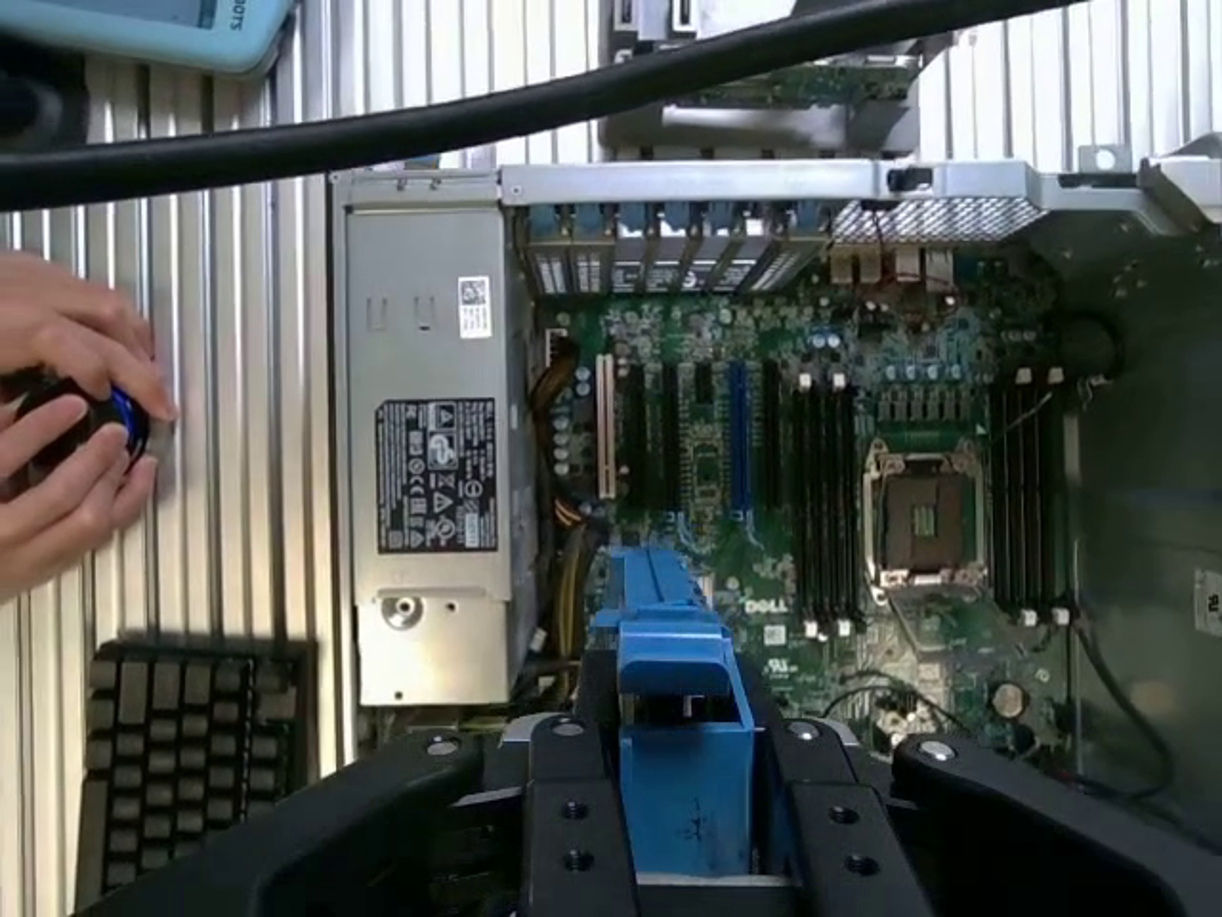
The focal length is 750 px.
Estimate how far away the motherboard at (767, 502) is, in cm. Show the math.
Actual size ≈ 30.5 cm
Edge pixels: (573, 502), (1060, 502)
Size in the image = 1060 - 573 = 487 px
Distance from the camera = focal length * actual size / size in the image = 750 * 30.5 / 487 = 47.0 cm
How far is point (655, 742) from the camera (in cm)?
11.4
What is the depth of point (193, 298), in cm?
47.9
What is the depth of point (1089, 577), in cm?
45.4
